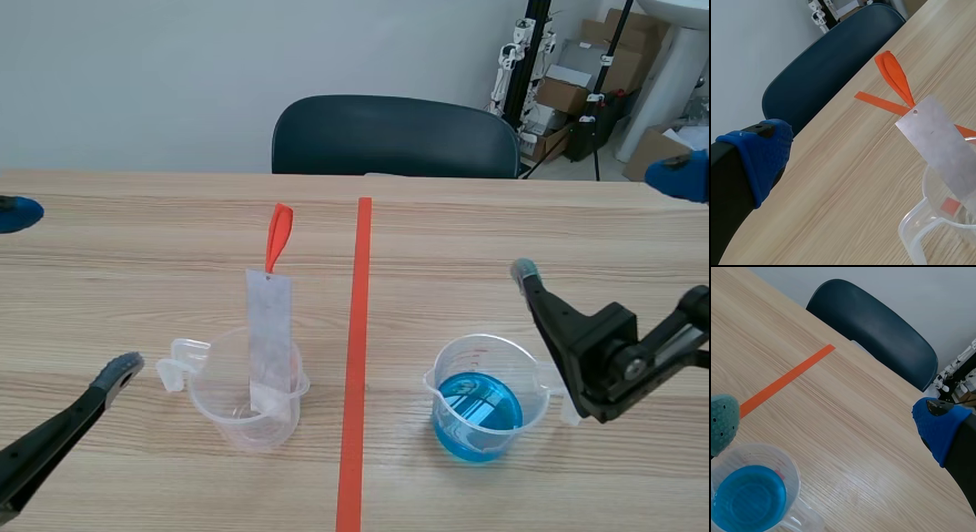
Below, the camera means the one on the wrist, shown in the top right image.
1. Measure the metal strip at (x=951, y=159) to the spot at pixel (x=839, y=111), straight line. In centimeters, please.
Just about 35.7 cm.
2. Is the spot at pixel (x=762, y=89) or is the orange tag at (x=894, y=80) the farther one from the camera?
The spot at pixel (x=762, y=89) is the more distant one.
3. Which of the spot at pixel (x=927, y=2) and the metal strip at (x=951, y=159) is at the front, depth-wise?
The metal strip at (x=951, y=159), it seems.
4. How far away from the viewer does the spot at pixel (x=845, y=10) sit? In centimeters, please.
Somewhere near 226.2 cm.
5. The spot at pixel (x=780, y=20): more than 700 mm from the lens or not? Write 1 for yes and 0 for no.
1
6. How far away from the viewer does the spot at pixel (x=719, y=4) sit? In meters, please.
Looks like 1.318 m.
